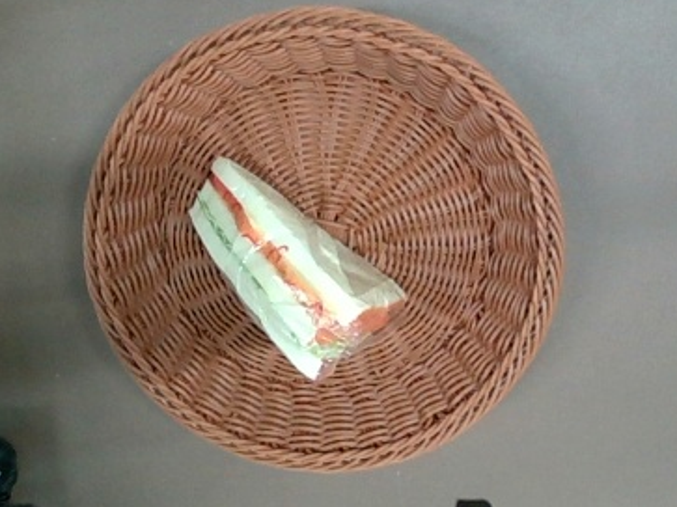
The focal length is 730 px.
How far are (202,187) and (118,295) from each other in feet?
0.287

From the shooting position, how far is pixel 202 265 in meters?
0.492

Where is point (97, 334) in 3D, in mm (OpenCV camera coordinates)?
(-173, 58, 524)

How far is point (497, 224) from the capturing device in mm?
472

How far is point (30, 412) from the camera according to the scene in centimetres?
54.3

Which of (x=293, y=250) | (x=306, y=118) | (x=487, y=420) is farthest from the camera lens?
(x=487, y=420)

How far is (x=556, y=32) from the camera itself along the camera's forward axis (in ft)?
1.495

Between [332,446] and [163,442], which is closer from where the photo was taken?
[332,446]

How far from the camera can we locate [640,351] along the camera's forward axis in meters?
0.510

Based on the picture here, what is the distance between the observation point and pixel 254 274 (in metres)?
0.419

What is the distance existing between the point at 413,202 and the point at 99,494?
328mm

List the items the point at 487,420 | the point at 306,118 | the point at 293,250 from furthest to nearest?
1. the point at 487,420
2. the point at 306,118
3. the point at 293,250

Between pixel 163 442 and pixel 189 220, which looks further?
pixel 163 442

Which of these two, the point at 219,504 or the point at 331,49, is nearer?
the point at 331,49

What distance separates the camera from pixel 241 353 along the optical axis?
0.506 m

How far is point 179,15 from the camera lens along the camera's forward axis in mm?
464

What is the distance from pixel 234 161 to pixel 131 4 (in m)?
0.121

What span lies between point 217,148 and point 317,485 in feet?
0.859

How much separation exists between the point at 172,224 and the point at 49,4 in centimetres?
16.4

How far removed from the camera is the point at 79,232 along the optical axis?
1.658 ft

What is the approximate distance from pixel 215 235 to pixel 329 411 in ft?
0.485

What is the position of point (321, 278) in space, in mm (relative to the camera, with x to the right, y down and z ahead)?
(-9, 14, 400)

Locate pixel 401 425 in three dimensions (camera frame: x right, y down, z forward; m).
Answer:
(0.042, 0.115, 0.488)
